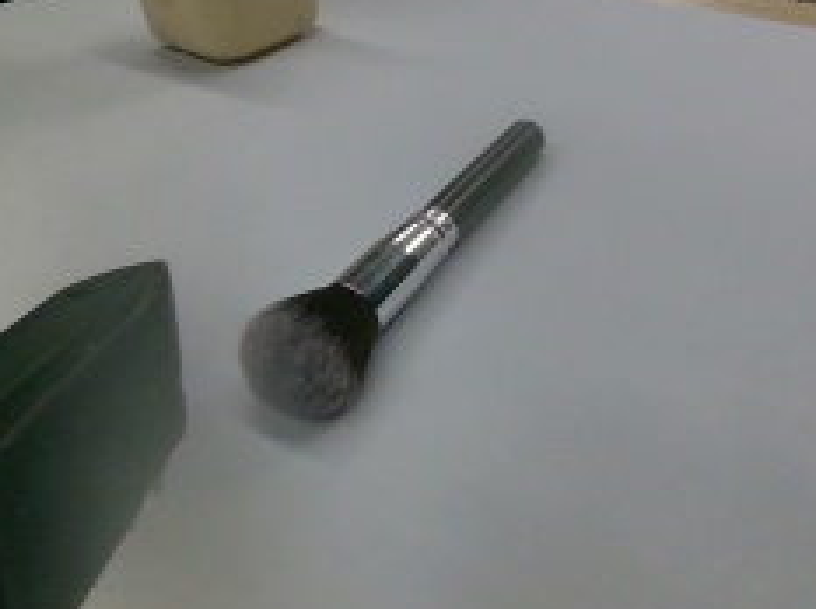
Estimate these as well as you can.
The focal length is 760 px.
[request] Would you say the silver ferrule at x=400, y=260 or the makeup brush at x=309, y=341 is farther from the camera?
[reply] the silver ferrule
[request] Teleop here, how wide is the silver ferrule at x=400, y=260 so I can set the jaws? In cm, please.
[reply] 1.8 centimeters
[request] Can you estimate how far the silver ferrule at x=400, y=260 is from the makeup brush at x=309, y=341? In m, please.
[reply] 0.049 meters
